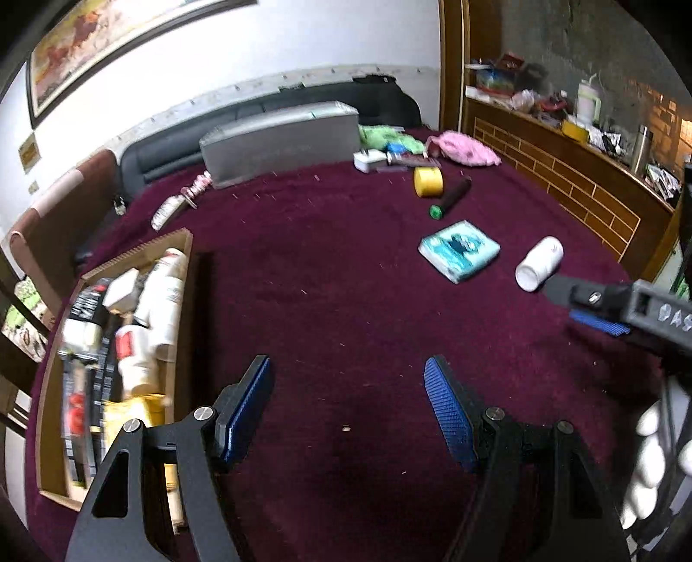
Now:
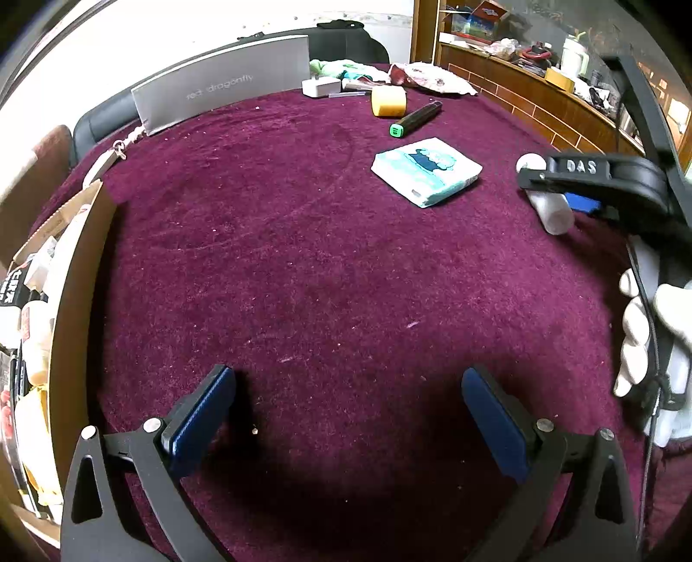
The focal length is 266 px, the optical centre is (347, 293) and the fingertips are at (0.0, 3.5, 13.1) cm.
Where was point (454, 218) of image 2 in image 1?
[477, 291]
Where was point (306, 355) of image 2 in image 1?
[374, 388]
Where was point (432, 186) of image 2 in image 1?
[463, 267]
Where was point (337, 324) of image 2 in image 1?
[394, 367]
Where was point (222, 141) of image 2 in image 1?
[294, 211]
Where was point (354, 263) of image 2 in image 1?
[406, 324]
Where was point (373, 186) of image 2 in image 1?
[420, 264]
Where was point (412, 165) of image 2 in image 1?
[448, 250]
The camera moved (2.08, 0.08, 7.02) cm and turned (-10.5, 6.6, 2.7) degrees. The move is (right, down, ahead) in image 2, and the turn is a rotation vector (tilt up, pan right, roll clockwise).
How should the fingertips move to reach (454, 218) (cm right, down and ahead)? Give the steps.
Match in image 1: (477, 291)
Lens distortion: too large to triangulate
Estimated depth ~ 16.3 cm
Right of the camera ~ 7.2 cm
Down from the camera ~ -5.0 cm
From the fingertips = (right, down, depth) - fingertips = (7.2, -5.0, 16.3) - (0.0, 3.5, 13.1) = (7.2, -8.5, 3.2) cm
Between the fingers? no
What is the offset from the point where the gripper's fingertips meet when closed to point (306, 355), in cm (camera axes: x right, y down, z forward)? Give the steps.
Match in image 1: (374, 388)
Lens distortion: too large to triangulate
Estimated depth ~ 11.5 cm
Right of the camera = (x - centre x) * depth / focal length = (306 - 347) * 11.5 / 266 = -1.8 cm
Down from the camera = (y - centre y) * depth / focal length = (355 - 293) * 11.5 / 266 = 2.7 cm
From the fingertips = (right, down, depth) - fingertips = (-1.8, 2.7, 11.5) - (0.0, 3.5, 13.1) = (-1.8, -0.8, -1.6) cm
Between the fingers? maybe
